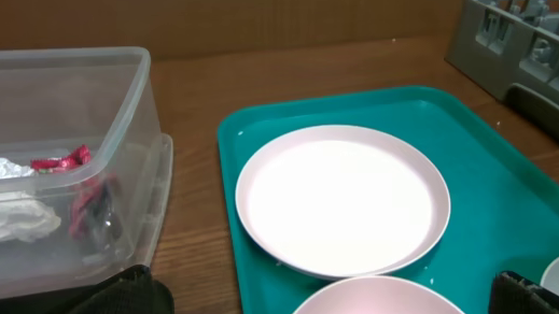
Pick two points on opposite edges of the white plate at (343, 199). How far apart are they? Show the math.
Physical size: about 18.1 cm
Opposite edges: (238, 211), (447, 189)
Size in the image = sqrt((447 - 238)^2 + (211 - 189)^2) = 210 px
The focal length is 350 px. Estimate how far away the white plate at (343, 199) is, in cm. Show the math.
Distance from the camera = focal length * physical size / size in the image = 350 * 18.1 / 210 = 30.2 cm
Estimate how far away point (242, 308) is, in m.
0.228
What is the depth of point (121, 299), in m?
0.080
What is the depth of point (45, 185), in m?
0.187
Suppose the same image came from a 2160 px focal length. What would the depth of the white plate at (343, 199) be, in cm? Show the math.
Distance from the camera = focal length * physical size / size in the image = 2160 * 18.1 / 210 = 186.2 cm
